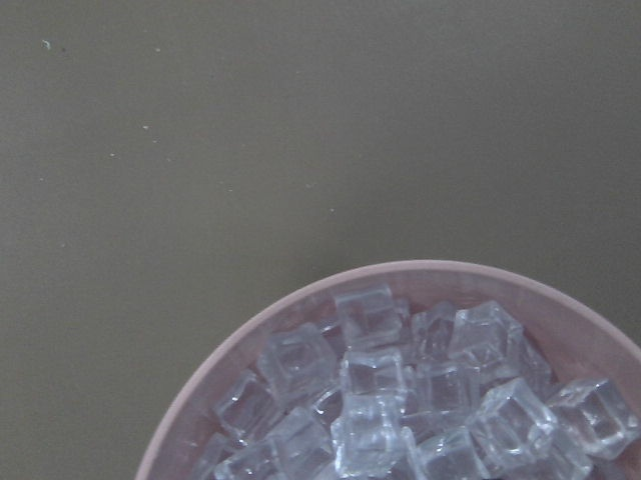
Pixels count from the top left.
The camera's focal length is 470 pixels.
> Depth of point (256,45) from the viewer, in inches? Roughly is fine.
Point (256,45) sits 11 inches from the camera.
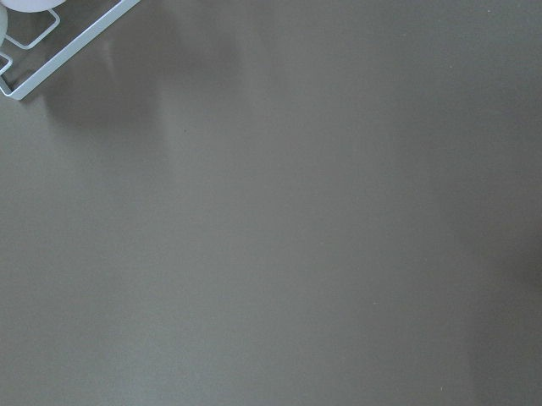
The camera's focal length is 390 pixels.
> Depth of point (528,57) from the viewer, in inches? Roughly is fine.
Point (528,57) sits 13 inches from the camera.
